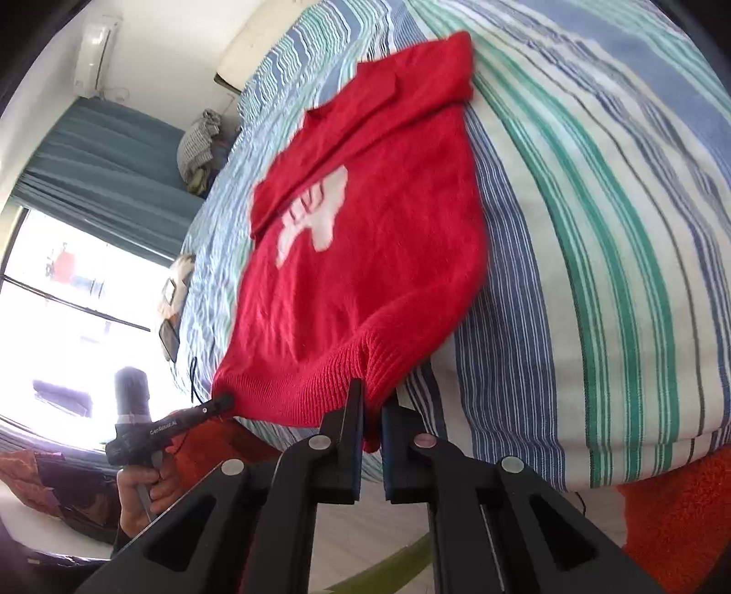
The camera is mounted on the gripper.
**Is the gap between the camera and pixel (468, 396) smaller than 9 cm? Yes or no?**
no

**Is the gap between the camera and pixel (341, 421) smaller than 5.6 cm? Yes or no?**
no

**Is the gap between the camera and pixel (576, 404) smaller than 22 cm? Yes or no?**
yes

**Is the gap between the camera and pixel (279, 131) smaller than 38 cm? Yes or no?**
no

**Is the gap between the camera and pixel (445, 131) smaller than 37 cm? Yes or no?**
yes

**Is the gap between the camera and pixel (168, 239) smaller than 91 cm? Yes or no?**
no

